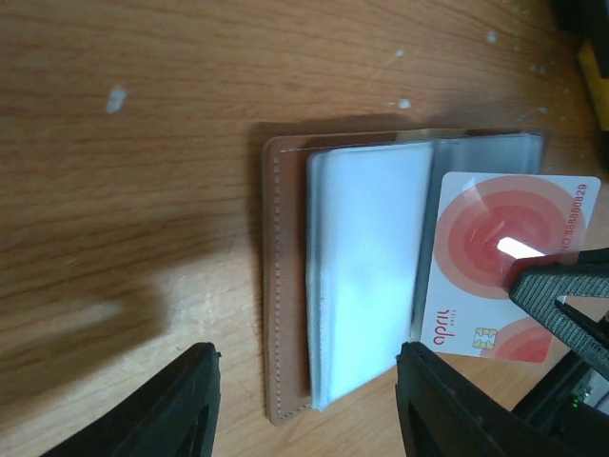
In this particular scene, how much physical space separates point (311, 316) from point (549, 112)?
212mm

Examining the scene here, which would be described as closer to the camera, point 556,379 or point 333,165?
point 333,165

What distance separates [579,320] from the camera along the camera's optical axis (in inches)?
5.83

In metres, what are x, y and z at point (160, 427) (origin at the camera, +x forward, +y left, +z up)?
(0.065, 0.025, -0.035)

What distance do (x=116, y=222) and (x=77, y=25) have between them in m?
0.04

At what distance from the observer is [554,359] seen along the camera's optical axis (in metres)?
0.39

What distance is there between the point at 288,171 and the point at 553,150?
0.23 meters

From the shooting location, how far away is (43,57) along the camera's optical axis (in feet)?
0.24

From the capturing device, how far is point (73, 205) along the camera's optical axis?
83 mm

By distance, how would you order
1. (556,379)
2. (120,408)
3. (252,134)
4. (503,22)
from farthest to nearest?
(556,379), (503,22), (252,134), (120,408)

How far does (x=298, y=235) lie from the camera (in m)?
0.12

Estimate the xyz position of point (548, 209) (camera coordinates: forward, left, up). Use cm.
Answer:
(13.8, -9.3, 0.7)

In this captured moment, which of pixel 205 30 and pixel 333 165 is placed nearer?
pixel 205 30

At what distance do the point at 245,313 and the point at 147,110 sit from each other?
0.07 m

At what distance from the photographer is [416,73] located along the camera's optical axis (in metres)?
0.14

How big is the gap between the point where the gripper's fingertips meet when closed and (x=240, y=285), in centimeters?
3.4

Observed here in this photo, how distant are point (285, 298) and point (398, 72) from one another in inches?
3.62

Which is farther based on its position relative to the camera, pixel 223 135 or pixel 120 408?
pixel 223 135

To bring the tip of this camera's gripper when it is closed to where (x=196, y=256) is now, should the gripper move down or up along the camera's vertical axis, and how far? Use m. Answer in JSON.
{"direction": "up", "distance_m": 0.027}

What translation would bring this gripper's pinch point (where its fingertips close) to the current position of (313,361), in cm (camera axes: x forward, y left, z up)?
(3.7, -0.3, -1.2)

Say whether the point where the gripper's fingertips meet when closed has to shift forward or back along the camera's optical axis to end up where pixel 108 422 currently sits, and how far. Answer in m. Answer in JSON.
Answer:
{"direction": "back", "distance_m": 0.037}

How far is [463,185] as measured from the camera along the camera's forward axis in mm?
140

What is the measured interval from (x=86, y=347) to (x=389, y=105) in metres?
0.12

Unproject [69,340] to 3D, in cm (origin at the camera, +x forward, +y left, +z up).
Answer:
(8.9, 5.6, -2.7)

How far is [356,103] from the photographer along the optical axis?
12.8 centimetres

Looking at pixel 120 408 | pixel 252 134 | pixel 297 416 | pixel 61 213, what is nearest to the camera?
pixel 120 408

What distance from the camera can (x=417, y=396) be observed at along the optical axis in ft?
0.27
